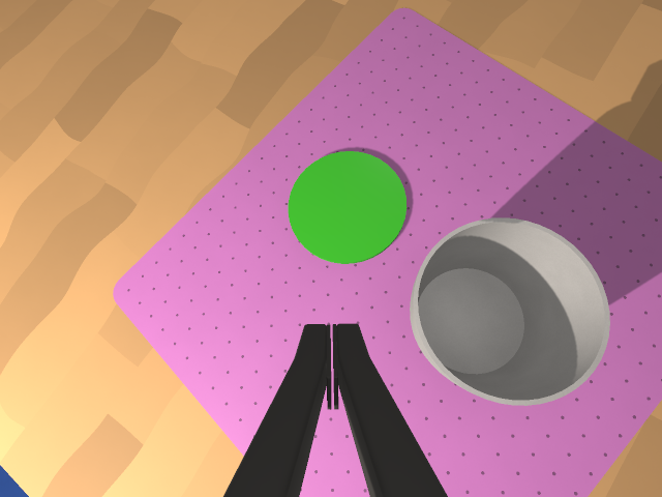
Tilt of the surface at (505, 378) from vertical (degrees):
7
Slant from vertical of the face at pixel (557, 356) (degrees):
4
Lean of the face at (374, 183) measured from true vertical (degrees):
90
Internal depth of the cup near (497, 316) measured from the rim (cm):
7.7
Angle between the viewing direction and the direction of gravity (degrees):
17
